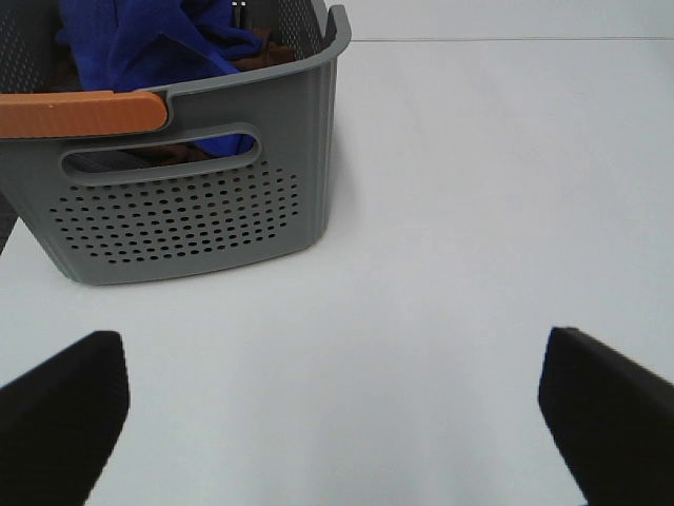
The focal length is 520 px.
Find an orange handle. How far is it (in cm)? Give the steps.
Position in the image: (82, 113)
Opposite edges: (82, 92), (84, 135)
Apparent span = sqrt((84 - 82)^2 + (135 - 92)^2) = 43 px
Actual span: about 2.4 cm
Depth = focal length * actual span / apparent span = 520 * 2.4 / 43 = 29.0 cm
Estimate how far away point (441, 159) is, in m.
0.547
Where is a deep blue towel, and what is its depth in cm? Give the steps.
Position in the image: (130, 44)
Opposite edges: (70, 45), (260, 45)
Apparent span = 260 - 70 = 190 px
Actual span: about 18.3 cm
Depth = focal length * actual span / apparent span = 520 * 18.3 / 190 = 50.1 cm
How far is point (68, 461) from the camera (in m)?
0.096
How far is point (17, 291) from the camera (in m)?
0.430
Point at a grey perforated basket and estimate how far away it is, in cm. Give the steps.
Position in the image: (202, 216)
Opposite edges: (47, 252), (334, 92)
Apparent span = sqrt((334 - 47)^2 + (252 - 92)^2) = 329 px
Actual span: about 24.2 cm
Depth = focal length * actual span / apparent span = 520 * 24.2 / 329 = 38.2 cm
